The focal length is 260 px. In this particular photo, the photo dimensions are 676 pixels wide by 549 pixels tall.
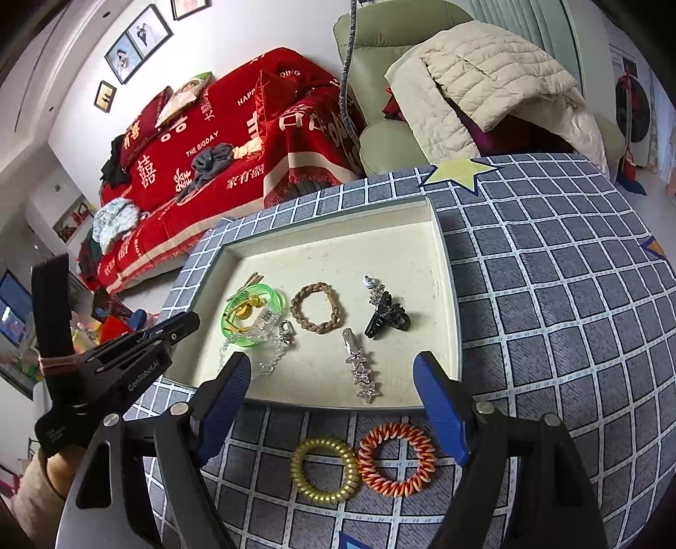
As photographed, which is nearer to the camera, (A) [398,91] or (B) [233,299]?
(B) [233,299]

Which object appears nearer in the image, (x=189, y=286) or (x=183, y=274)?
(x=189, y=286)

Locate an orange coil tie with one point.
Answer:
[395, 458]

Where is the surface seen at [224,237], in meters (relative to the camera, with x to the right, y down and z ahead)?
(-0.199, -0.096, 0.455)

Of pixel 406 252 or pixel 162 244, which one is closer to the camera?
pixel 406 252

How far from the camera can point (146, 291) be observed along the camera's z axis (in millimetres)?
1752

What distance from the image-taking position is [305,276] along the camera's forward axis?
297mm

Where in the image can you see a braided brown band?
(316, 312)

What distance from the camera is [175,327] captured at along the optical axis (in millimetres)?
194

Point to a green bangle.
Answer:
(274, 295)

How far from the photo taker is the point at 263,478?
16.9cm

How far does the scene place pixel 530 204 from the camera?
0.231 m

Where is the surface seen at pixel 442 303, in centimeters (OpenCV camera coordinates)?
(9.6, 1.3, 20.9)

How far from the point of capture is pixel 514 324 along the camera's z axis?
170mm

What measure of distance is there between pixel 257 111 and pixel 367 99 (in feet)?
1.535

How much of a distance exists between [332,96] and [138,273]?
5.575 feet

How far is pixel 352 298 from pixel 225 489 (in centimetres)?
22.4

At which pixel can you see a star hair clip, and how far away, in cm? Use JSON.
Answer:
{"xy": [361, 370], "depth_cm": 19.6}

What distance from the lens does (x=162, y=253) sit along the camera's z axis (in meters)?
1.304

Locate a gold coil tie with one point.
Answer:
[324,468]

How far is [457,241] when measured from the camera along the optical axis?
0.801 ft

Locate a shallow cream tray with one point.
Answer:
(449,320)

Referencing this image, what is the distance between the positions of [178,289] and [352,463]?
0.404 m
